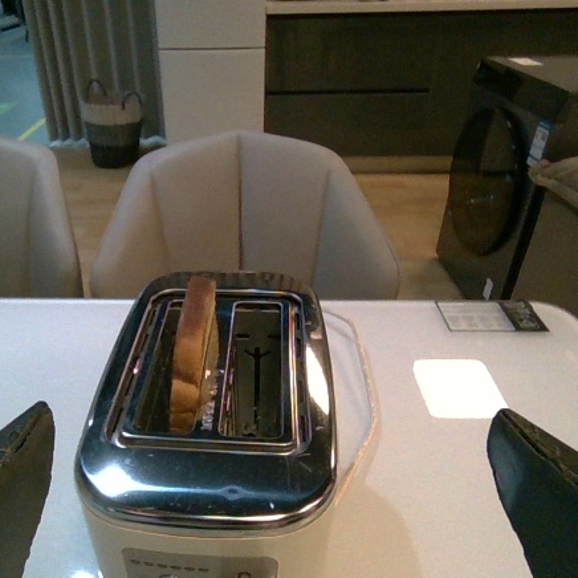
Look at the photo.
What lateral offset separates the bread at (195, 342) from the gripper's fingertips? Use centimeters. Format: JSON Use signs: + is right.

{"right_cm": -2.9}

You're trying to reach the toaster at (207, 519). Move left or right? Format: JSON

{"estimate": "left"}

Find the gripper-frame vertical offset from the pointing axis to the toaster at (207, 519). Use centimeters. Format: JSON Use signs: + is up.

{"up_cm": -15.8}

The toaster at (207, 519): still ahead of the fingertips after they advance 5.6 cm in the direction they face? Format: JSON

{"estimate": true}

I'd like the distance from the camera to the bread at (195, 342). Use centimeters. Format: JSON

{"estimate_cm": 34.0}

